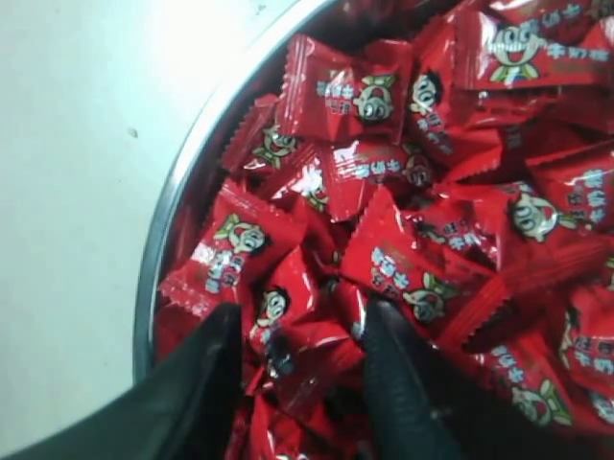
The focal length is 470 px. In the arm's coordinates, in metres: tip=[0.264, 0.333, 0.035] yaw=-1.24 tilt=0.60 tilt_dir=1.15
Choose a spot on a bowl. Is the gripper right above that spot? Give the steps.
Bowl: pixel (177, 206)
Where the gripper would land: (319, 327)
Error right in the image: about -0.051 m
Error up in the image: about 0.033 m
Image right, in the arm's axes = (cos(yaw), sin(yaw)) = (cos(-1.24), sin(-1.24)) = (0.325, -0.946)
Image up, in the arm's axes = (-sin(yaw), cos(yaw)) = (0.946, 0.325)
Move = error right * image right + error up * image up = -0.051 * (0.325, -0.946) + 0.033 * (0.946, 0.325) = (0.015, 0.059) m
Goal = tip + move = (0.264, 0.333) + (0.015, 0.059) = (0.279, 0.392) m
Distance to move = sqrt(0.015^2 + 0.059^2) = 0.061 m
Lined up (within 0.02 m)? 0.061 >= 0.02, so no
